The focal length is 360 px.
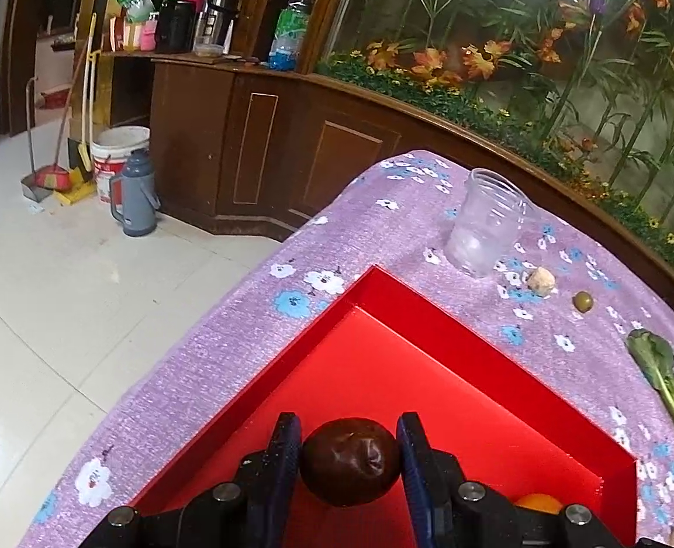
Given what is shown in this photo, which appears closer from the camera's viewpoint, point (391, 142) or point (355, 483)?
point (355, 483)

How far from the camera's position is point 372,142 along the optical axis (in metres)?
1.234

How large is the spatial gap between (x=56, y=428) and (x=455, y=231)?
1072 mm

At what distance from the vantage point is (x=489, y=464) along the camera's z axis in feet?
0.544

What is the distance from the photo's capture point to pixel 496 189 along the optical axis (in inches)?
11.74

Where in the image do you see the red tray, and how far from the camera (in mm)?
(490, 355), 192 mm

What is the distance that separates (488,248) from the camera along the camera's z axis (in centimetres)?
31.1

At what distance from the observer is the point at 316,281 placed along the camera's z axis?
24.8cm

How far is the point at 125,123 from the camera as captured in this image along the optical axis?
5.094 feet

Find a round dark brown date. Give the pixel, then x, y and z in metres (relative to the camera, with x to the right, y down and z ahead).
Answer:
(350, 461), at (0.004, 0.052, 0.091)

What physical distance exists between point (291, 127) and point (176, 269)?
0.696 metres

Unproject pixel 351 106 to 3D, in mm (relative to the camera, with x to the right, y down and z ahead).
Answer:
(47, -603, 1186)

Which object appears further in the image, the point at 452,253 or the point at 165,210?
the point at 165,210

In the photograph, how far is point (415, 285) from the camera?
0.282m

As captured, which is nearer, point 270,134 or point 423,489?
point 423,489

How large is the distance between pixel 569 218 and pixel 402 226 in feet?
3.559

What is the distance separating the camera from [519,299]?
1.067 feet

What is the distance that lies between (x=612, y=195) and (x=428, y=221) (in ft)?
3.903

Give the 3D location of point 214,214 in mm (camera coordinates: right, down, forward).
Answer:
(-512, -258, 1441)
